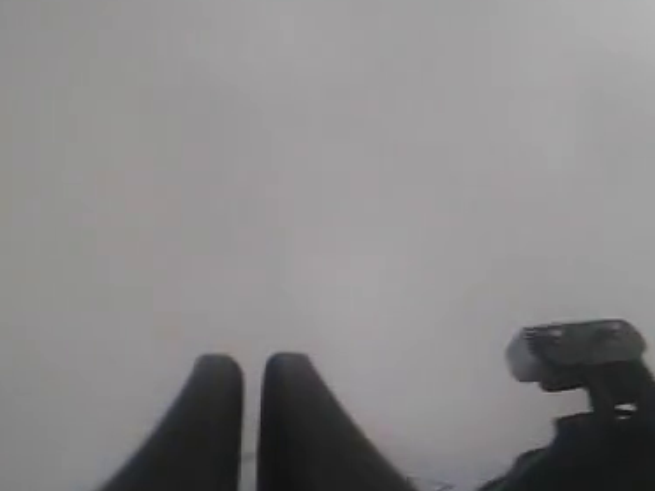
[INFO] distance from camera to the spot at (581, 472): 483 mm.
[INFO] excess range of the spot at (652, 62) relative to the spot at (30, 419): 219 mm.
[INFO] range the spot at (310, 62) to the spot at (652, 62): 358 mm.
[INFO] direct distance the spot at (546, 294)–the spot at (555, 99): 188 mm.
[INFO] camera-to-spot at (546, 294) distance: 829 mm.
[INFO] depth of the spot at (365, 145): 783 mm.
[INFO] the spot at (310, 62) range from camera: 772 mm.
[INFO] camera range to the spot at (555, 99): 851 mm.
